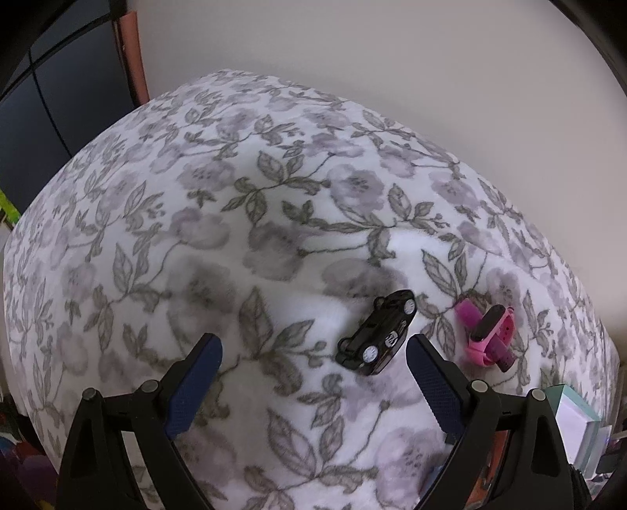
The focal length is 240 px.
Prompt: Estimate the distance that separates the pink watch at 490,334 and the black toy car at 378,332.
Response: 10.1 centimetres.

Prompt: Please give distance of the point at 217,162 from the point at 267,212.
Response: 10.6 centimetres.

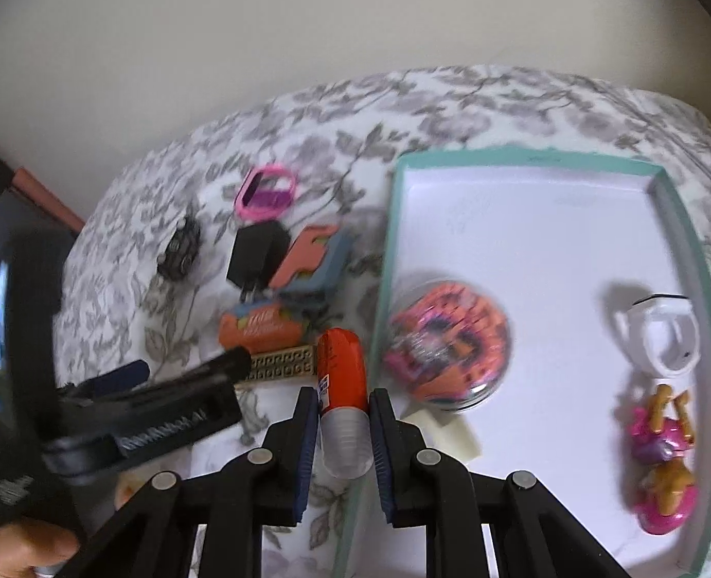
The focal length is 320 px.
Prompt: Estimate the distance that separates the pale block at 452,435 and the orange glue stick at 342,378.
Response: 6.2 centimetres.

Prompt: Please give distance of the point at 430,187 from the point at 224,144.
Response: 35.5 centimetres.

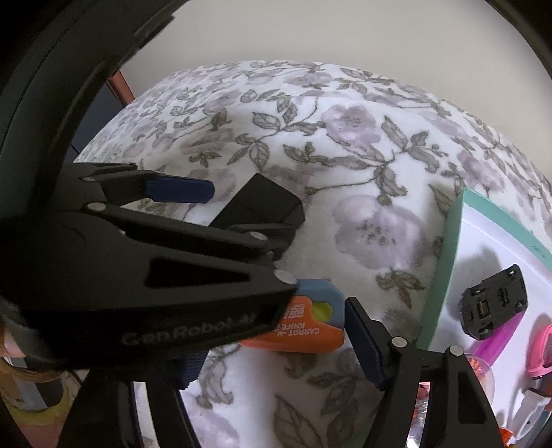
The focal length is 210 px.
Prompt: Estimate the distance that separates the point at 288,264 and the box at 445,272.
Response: 10.2 centimetres.

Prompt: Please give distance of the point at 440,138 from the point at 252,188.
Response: 21.3 centimetres.

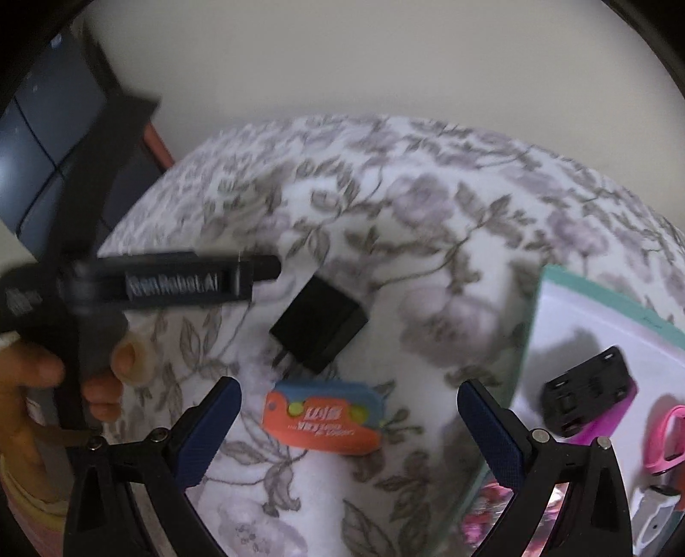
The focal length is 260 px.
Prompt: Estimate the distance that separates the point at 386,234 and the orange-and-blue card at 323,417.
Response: 15.2 centimetres.

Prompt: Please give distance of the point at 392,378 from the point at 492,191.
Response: 19.6 centimetres.

